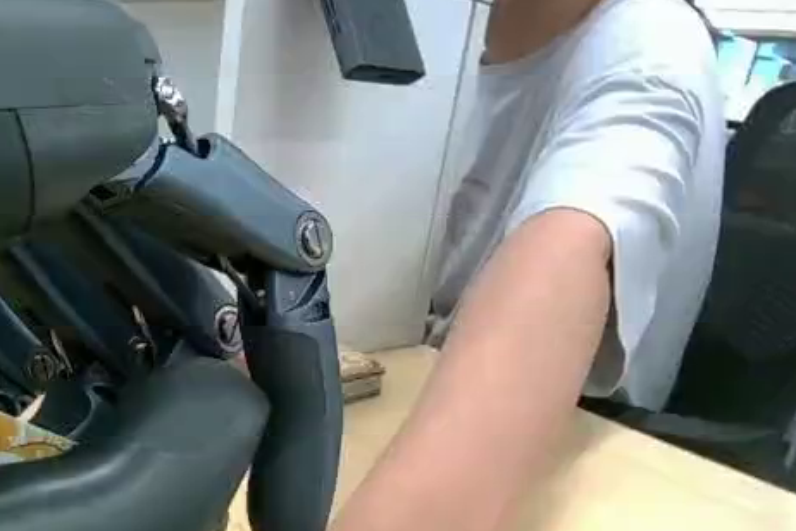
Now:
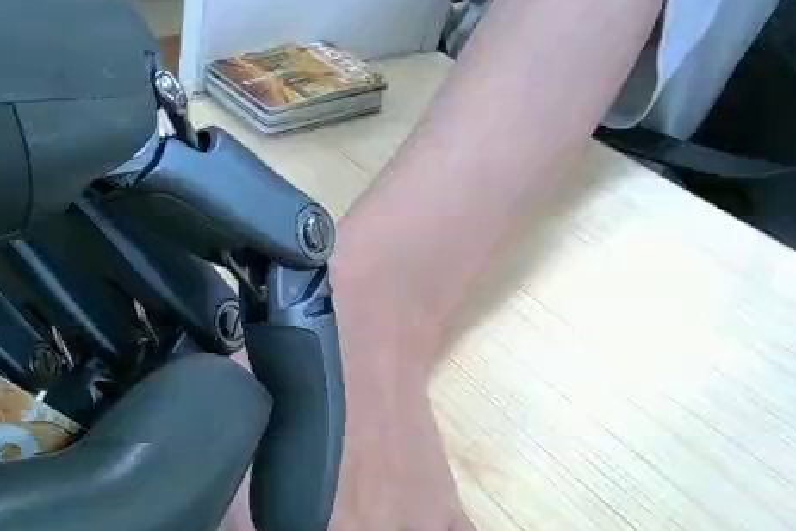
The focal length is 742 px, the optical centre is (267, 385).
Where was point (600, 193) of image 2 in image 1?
[598, 455]
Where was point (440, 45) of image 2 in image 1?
[424, 341]
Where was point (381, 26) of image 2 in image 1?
[373, 319]
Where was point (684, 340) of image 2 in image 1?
out of view
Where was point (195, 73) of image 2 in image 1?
hidden
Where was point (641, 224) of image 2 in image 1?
[647, 481]
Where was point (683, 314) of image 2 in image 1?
out of view
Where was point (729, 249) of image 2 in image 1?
[738, 498]
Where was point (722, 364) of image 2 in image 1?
out of view
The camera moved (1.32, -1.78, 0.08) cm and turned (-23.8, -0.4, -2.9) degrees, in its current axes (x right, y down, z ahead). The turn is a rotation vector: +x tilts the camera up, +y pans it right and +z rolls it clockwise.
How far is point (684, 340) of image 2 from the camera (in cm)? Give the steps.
Same point in image 1: out of view, so can't triangulate
Estimated depth ≈ 31.3 cm
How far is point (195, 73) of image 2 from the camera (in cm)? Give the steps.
Same point in image 1: hidden, so can't triangulate
Estimated depth ≈ 39.0 cm
